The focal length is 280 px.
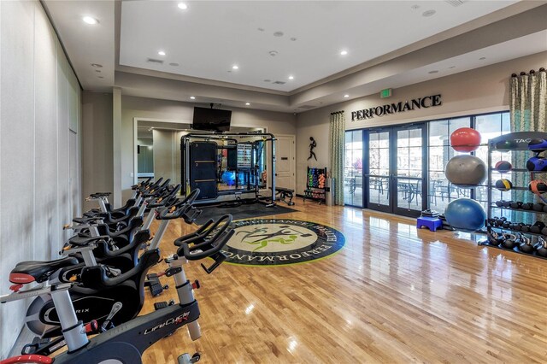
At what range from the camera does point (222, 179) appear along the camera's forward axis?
10.7 m

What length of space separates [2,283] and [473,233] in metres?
6.98

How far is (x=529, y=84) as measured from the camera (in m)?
4.81

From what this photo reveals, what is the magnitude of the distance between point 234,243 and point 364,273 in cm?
232

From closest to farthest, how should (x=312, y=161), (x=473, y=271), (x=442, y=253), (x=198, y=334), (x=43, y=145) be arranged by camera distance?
(x=198, y=334) < (x=43, y=145) < (x=473, y=271) < (x=442, y=253) < (x=312, y=161)

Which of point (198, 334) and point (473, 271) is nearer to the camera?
point (198, 334)

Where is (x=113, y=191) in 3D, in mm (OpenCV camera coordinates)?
(-4206, 258, 7320)

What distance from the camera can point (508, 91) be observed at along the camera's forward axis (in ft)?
16.8

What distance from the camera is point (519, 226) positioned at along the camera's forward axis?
459 centimetres

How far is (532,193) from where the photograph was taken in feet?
15.5

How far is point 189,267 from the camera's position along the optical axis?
400cm

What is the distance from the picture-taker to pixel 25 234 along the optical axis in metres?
2.49

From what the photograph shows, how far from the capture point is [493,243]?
4.80m

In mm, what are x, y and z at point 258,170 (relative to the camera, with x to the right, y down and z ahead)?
(-524, -404, 9766)

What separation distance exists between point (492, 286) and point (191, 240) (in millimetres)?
3543

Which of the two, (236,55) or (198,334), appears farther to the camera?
(236,55)

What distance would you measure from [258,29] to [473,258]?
5.01m

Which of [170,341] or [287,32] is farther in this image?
[287,32]

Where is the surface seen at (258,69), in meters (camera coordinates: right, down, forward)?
(-0.36, -2.74, 6.80)

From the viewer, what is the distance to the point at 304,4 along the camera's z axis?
3.95 metres

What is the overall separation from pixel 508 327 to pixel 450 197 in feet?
14.6

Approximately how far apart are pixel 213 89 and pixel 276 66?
7.41ft

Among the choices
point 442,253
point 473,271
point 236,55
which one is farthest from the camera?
point 236,55
